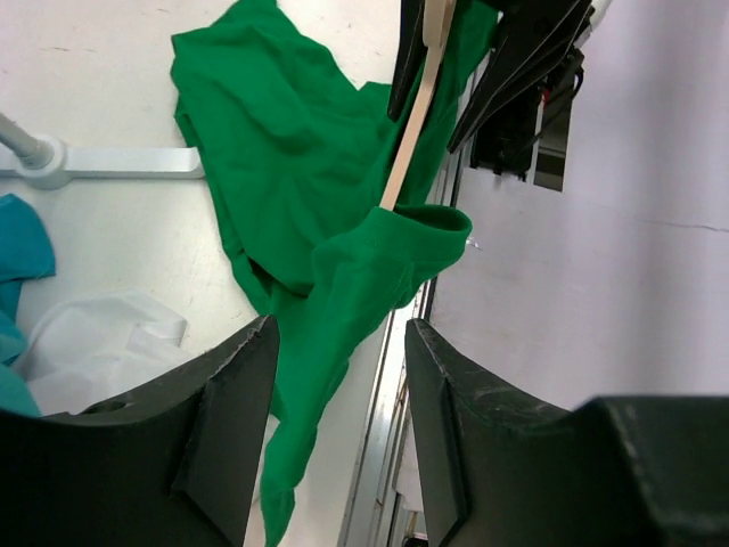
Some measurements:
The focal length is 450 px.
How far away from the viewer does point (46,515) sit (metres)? 0.047 metres.
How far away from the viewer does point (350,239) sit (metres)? 0.214 metres.
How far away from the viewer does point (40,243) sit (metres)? 0.476 metres.
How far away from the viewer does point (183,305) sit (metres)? 0.478 metres.
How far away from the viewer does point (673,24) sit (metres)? 0.598 metres.
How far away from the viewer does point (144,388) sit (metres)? 0.089 metres.
